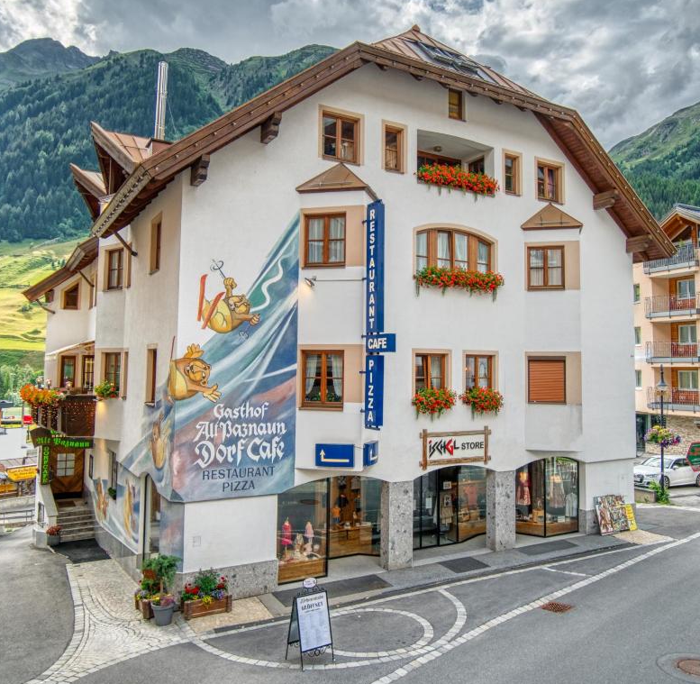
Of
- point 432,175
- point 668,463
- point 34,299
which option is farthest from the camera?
point 668,463

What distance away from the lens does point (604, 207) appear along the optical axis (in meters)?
21.7

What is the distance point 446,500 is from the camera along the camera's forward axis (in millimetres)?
20163

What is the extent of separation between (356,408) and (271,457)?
265cm

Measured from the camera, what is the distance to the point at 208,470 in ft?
49.3

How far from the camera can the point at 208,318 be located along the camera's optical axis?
601 inches

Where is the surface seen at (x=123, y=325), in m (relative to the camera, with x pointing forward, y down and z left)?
(19.90, -0.55, 7.61)

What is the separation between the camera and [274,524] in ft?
52.3

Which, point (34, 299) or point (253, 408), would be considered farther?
point (34, 299)

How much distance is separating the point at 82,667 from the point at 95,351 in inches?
459

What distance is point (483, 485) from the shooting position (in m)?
20.2

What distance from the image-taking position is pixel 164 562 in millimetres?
14427

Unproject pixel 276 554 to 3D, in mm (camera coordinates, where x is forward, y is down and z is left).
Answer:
(16114, 5789, 2014)

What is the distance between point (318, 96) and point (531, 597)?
15.0m

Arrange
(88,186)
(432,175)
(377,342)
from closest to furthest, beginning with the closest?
(377,342) → (432,175) → (88,186)

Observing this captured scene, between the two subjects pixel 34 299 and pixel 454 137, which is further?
pixel 34 299

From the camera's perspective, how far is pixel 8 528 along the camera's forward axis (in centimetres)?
3627

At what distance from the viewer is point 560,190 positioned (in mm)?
21404

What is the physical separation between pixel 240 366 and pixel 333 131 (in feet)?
25.0

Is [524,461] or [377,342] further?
[524,461]

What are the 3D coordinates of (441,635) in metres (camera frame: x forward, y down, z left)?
(13.12, 6.51, -2.03)

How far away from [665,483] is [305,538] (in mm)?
22898

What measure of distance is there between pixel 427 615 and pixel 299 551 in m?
4.25
